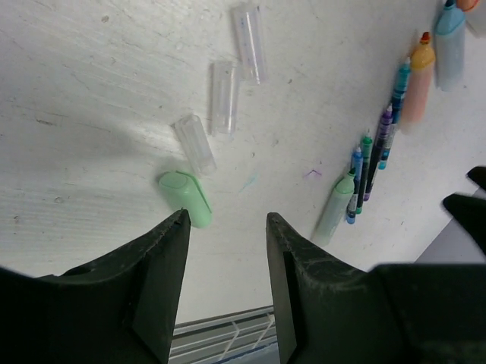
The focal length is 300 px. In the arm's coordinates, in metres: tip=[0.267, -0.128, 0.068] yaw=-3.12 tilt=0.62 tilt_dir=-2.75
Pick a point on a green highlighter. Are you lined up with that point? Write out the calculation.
Green highlighter: at (181, 187)
Going straight down, the gripper lands at: (189, 176)
Offset right in the image ≈ -0.008 m
Offset up in the image ≈ -0.002 m
Image right, in the arm's axes = (cos(yaw), sin(yaw)) = (cos(-3.12), sin(-3.12)) = (-1.000, -0.022)
Image up, in the arm's axes = (-sin(yaw), cos(yaw)) = (0.022, -1.000)
Move = offset right × image right + offset up × image up = -0.008 × (-1.000, -0.022) + (-0.002) × (0.022, -1.000) = (0.008, 0.002) m
New position = tip + move = (0.267, -0.128) + (0.008, 0.002) = (0.275, -0.126) m
Length of the move = √(0.008² + 0.002²) = 0.008 m
Lined up (within 0.02 m)? 0.008 < 0.02, so yes
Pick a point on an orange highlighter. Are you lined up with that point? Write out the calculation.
Orange highlighter: at (422, 60)
Going straight down, the gripper lands at: (189, 176)
Offset right in the image ≈ 0.211 m
Offset up in the image ≈ 0.034 m
Image right, in the arm's axes = (cos(yaw), sin(yaw)) = (cos(-3.12), sin(-3.12)) = (-1.000, -0.022)
Image up, in the arm's axes = (-sin(yaw), cos(yaw)) = (0.022, -1.000)
Move = offset right × image right + offset up × image up = 0.211 × (-1.000, -0.022) + 0.034 × (0.022, -1.000) = (-0.210, -0.039) m
New position = tip + move = (0.267, -0.128) + (-0.210, -0.039) = (0.057, -0.167) m
Length of the move = √((-0.210)² + (-0.039)²) = 0.214 m
Lined up (within 0.02 m)? 0.214 ≥ 0.02, so no
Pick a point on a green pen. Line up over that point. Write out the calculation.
Green pen: at (367, 143)
Going straight down, the gripper lands at: (189, 176)
Offset right in the image ≈ 0.180 m
Offset up in the image ≈ -0.039 m (measured in the arm's xy plane; from this camera angle, the point appears above the landing spot)
Image right, in the arm's axes = (cos(yaw), sin(yaw)) = (cos(-3.12), sin(-3.12)) = (-1.000, -0.022)
Image up, in the arm's axes = (-sin(yaw), cos(yaw)) = (0.022, -1.000)
Move = offset right × image right + offset up × image up = 0.180 × (-1.000, -0.022) + (-0.039) × (0.022, -1.000) = (-0.181, 0.035) m
New position = tip + move = (0.267, -0.128) + (-0.181, 0.035) = (0.086, -0.093) m
Length of the move = √((-0.181)² + 0.035²) = 0.184 m
Already lined up (within 0.02 m)? 0.184 ≥ 0.02, so no
